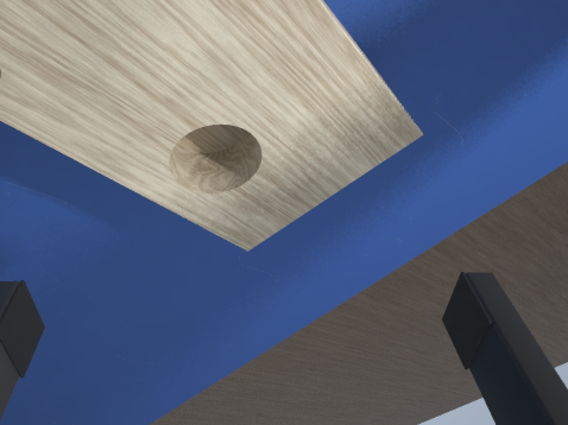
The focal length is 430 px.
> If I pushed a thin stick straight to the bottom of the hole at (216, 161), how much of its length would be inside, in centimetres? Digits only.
3.2
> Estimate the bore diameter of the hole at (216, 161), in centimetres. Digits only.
4.6
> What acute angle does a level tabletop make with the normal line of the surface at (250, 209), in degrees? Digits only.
90
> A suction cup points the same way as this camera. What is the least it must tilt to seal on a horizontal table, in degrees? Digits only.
52
